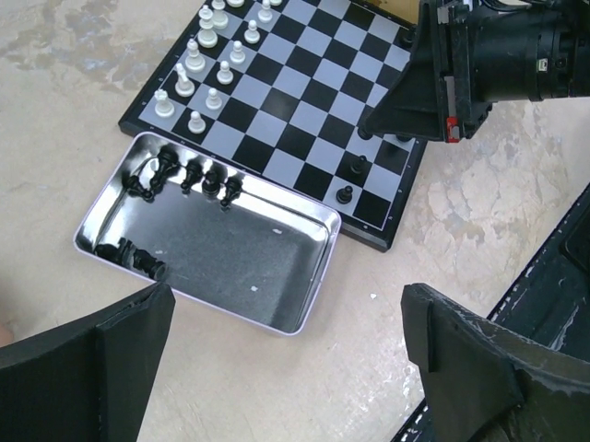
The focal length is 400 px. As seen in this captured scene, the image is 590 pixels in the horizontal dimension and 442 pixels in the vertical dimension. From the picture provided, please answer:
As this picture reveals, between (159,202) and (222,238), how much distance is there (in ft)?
0.22

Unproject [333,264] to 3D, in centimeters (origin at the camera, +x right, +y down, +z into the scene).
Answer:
(3.7, 4.2, 38.1)

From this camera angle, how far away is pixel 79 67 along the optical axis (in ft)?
1.33

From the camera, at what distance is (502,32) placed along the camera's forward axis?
0.796 ft

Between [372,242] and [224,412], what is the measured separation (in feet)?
0.65

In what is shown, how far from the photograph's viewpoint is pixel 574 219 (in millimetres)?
435

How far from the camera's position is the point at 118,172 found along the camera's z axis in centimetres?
33.4

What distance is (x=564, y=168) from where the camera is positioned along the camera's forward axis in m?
0.46

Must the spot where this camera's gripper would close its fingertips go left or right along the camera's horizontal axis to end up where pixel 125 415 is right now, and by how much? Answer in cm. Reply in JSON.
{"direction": "left", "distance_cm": 4.6}

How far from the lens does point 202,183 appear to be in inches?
14.74

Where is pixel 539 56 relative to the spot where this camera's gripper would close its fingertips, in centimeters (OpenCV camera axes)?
(15.0, -12.7, 8.5)

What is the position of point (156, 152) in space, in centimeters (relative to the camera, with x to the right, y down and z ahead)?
(-12.7, -6.3, 37.0)

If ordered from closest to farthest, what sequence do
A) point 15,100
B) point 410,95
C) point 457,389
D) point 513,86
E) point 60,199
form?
point 457,389
point 513,86
point 410,95
point 60,199
point 15,100

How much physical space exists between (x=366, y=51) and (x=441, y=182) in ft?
0.56

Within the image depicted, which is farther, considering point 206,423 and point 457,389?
point 206,423

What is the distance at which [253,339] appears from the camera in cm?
34.8

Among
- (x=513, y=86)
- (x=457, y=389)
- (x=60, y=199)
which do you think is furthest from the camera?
(x=60, y=199)

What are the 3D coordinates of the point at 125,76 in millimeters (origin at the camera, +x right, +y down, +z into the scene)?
(-172, -147, 411)

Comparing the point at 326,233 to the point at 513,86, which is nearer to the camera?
the point at 513,86

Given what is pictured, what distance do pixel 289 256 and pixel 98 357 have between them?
11.05 inches

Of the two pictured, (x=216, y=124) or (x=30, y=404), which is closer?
(x=30, y=404)

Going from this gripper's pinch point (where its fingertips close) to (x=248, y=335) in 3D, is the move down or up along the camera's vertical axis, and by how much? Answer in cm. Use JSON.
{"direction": "down", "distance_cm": 7.4}

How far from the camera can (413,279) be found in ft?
1.27

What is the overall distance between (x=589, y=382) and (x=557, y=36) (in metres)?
0.24

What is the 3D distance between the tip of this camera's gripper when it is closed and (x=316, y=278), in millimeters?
216

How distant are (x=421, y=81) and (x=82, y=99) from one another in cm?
32.0

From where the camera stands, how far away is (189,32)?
42.0 cm
